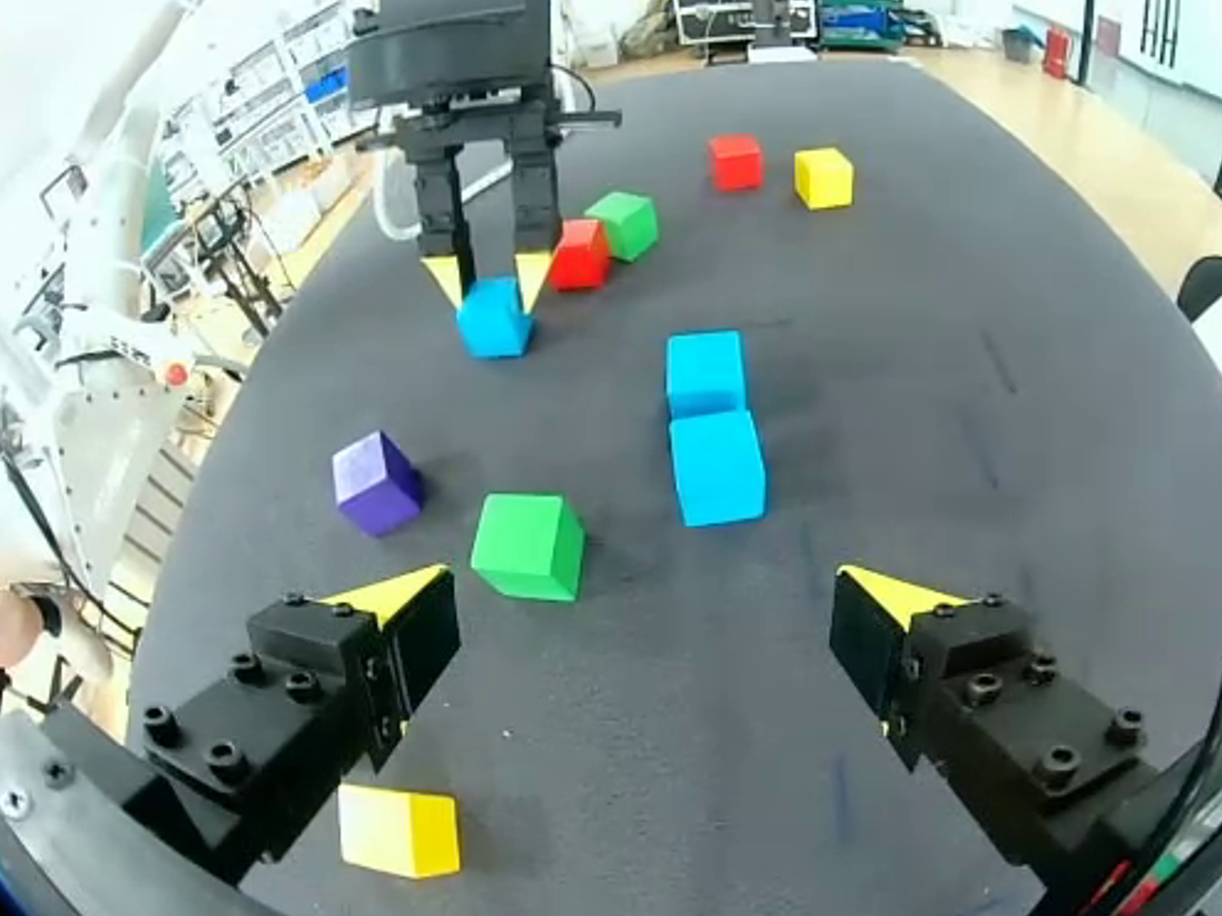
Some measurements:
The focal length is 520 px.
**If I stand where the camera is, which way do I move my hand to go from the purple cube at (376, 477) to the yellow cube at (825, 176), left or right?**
right

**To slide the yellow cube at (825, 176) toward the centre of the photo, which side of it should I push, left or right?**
right

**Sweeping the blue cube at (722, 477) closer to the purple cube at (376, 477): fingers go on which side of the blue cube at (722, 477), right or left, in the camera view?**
right

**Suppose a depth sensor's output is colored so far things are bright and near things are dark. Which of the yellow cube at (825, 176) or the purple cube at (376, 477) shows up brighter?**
the yellow cube

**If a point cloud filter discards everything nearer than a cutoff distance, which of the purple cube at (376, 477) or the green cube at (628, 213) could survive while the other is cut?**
the green cube

